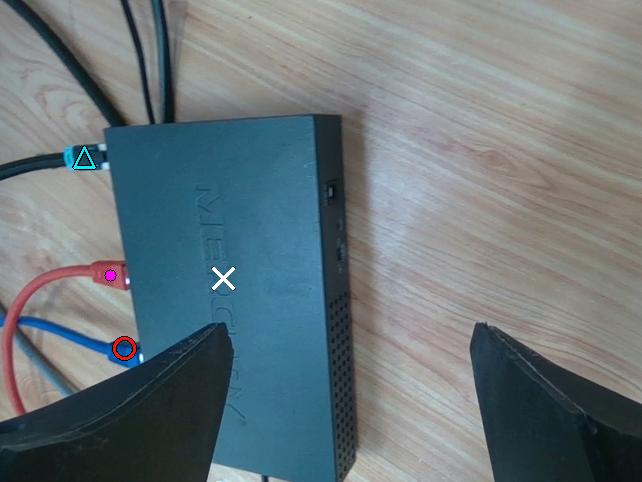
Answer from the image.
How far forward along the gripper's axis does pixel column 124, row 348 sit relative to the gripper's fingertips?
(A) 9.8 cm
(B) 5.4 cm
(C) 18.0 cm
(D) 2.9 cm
B
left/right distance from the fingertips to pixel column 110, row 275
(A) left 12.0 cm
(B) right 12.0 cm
A
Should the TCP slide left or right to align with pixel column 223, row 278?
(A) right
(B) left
B
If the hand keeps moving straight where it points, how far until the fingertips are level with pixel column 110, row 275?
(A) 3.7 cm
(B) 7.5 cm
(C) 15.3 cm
B
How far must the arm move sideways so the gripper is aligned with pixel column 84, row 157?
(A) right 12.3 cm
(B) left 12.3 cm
B
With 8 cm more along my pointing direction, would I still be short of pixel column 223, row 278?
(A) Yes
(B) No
B
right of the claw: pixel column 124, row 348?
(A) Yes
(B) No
B
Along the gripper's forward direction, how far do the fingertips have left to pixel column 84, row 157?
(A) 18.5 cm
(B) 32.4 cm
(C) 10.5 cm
C
